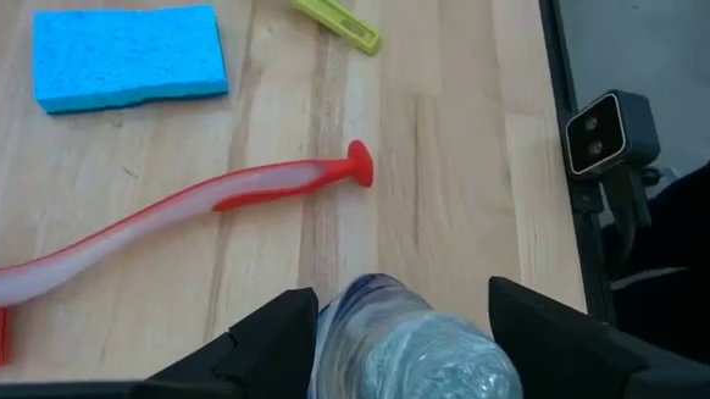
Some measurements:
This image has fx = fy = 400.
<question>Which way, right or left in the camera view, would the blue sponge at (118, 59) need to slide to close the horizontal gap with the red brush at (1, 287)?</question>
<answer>Left</answer>
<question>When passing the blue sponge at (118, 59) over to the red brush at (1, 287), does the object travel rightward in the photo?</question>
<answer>No</answer>
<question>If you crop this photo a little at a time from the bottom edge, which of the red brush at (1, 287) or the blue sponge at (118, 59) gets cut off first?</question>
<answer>The red brush</answer>
